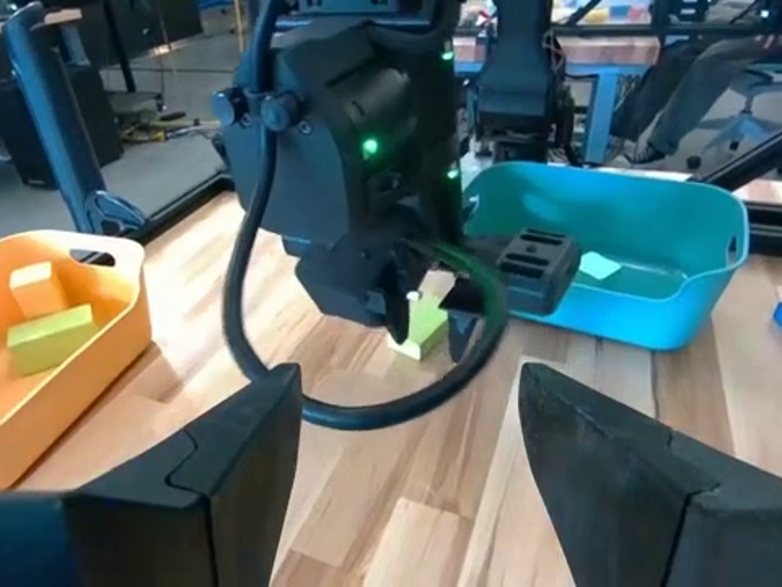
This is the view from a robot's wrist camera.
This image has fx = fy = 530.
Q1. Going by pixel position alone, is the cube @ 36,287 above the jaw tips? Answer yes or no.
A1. yes

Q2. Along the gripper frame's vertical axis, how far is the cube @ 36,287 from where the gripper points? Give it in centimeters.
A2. 7.5 down

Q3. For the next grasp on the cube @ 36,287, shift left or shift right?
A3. left

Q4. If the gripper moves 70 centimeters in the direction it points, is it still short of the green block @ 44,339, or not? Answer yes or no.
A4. no

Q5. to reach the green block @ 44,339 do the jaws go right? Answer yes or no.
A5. no

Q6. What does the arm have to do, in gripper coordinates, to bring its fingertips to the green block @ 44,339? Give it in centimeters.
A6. 25.6 left, 11.0 down, 26.5 forward

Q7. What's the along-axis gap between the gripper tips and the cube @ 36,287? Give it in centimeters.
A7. 28.5

